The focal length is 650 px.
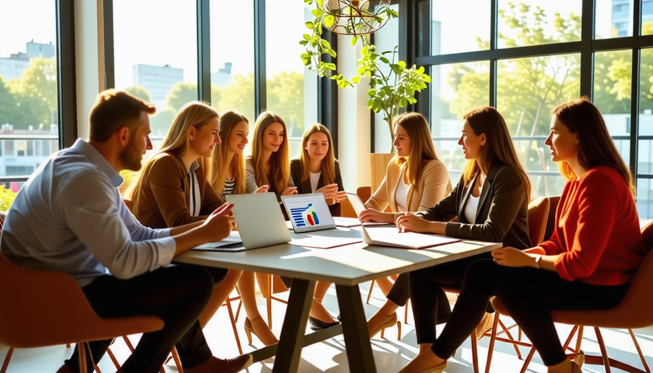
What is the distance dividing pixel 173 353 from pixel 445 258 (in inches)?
47.4

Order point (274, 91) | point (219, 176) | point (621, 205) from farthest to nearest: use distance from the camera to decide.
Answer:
point (274, 91)
point (219, 176)
point (621, 205)

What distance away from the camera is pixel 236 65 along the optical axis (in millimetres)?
5138

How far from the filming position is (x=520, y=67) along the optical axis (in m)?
4.90

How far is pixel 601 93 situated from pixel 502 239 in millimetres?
2296

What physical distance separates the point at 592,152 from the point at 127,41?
313 centimetres

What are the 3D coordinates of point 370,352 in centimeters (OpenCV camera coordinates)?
(15, 55, 214)

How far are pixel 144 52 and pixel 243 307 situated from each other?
195 centimetres

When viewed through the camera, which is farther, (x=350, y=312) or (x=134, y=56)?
(x=134, y=56)

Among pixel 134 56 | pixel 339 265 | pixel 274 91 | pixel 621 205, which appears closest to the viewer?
pixel 339 265

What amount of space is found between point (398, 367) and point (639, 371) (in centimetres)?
112

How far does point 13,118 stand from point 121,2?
1.05 meters

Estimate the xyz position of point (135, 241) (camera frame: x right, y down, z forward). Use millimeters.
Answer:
(-742, 213, 2516)

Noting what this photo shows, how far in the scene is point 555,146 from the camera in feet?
8.66

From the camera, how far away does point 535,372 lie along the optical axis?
3.19m

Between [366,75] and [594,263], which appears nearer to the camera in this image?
[594,263]

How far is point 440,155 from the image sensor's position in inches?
214

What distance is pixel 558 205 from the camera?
2.70 metres

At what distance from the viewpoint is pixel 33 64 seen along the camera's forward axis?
391 centimetres

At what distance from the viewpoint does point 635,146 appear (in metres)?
4.38

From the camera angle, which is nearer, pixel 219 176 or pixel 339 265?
pixel 339 265

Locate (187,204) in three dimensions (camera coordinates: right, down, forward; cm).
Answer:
(-65, 9, 304)

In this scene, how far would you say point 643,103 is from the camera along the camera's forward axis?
171 inches
